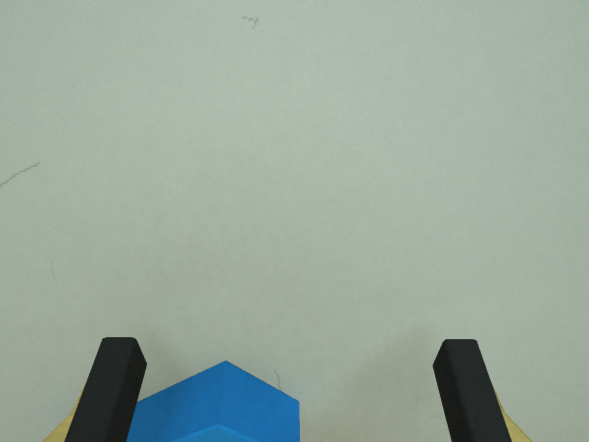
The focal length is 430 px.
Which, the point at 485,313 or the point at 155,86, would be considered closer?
the point at 155,86

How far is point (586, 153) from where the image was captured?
0.319ft

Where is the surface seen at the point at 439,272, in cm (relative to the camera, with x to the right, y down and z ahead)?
(4.2, 1.5, 12.5)

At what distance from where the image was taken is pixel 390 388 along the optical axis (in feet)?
0.564

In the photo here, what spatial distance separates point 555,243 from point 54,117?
12.6cm

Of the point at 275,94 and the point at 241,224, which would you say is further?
the point at 241,224

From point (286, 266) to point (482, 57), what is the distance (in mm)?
70

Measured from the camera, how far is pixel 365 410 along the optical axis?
18.5 centimetres

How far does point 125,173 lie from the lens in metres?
0.100

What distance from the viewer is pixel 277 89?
8.7cm

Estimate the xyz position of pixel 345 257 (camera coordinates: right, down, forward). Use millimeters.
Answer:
(14, 10, 120)

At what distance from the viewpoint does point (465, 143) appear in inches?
3.75

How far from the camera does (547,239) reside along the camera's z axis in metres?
0.116

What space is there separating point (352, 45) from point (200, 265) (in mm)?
71

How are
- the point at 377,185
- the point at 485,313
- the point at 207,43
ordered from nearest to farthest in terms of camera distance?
the point at 207,43
the point at 377,185
the point at 485,313

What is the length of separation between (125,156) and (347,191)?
51mm

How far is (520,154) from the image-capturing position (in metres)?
0.097
